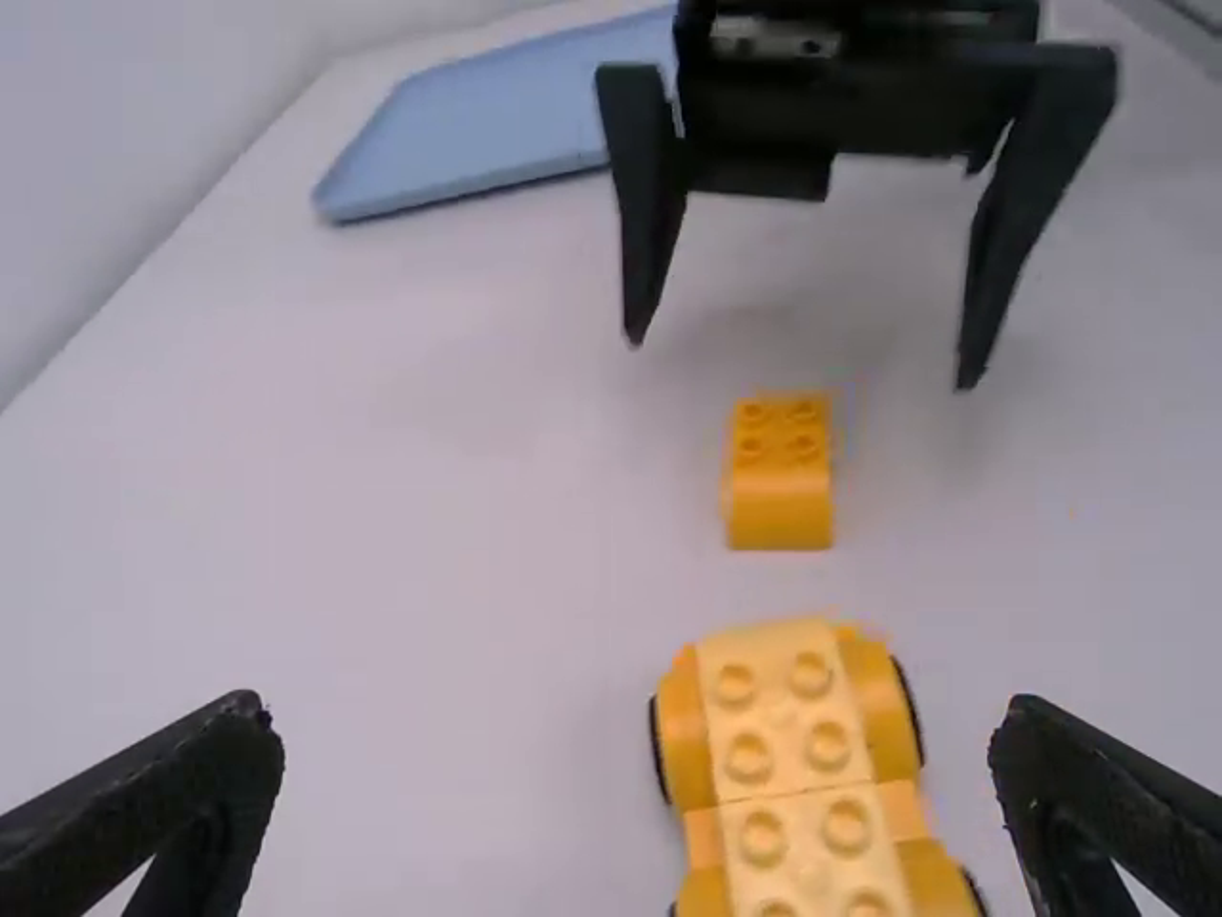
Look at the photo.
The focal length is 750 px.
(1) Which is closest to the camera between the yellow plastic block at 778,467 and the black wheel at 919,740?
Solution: Pretty sure it's the black wheel.
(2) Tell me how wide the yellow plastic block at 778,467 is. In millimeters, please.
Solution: 32mm or so.
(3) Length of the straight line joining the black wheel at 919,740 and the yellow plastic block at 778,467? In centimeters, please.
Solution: Approximately 8.8cm.
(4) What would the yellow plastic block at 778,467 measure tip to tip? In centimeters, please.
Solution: Roughly 5.1cm at its longest.
